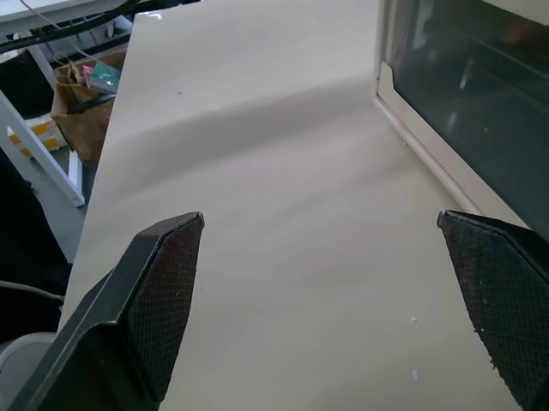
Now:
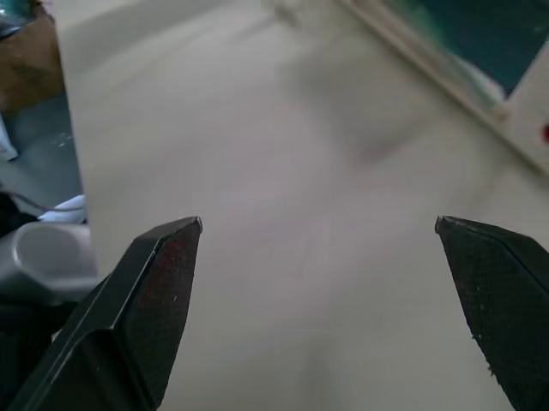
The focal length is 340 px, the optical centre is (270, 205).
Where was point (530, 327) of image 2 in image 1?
on the gripper
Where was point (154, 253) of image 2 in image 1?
on the gripper
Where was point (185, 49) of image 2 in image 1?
[231, 182]
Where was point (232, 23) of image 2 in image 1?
[291, 155]
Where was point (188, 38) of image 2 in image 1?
[237, 167]
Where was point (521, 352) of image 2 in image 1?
on the gripper
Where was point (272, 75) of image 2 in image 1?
[327, 239]
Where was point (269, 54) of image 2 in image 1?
[328, 205]
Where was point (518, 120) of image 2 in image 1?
out of view
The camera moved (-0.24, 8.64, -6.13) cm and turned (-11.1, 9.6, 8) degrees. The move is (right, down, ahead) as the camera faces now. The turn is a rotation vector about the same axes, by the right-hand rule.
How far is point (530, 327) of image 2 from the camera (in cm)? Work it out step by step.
In image 1: it moves with the camera, so can't triangulate
Depth ~ 6.4 cm
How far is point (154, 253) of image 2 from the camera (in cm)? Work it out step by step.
In image 1: it moves with the camera, so can't triangulate
Depth ~ 7.1 cm
